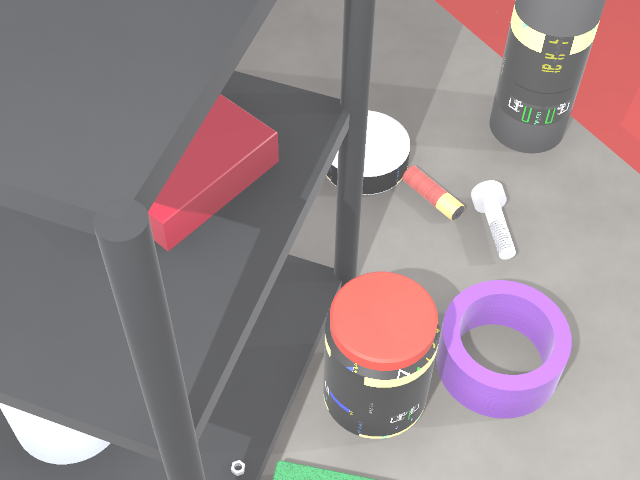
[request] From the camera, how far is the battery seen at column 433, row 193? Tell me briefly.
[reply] Approximately 89.8 cm.
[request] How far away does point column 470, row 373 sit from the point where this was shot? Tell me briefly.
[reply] Around 74.8 cm.
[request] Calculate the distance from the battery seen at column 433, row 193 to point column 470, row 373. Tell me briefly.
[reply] About 21.0 cm apart.
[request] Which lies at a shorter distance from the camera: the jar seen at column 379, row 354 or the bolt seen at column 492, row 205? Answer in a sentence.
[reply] The jar is closer.
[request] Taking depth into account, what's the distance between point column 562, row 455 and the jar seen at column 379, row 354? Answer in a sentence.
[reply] They're about 19.6 cm apart.
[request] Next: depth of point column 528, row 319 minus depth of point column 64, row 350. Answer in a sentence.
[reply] Point column 528, row 319 sits 25.2 cm further back.
